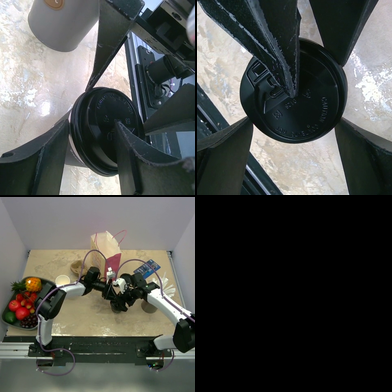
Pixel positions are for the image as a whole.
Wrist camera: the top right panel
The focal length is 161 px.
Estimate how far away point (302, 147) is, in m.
0.273
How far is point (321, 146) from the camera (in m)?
0.266
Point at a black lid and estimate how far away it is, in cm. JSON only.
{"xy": [301, 109], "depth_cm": 12.3}
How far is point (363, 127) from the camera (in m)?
0.243
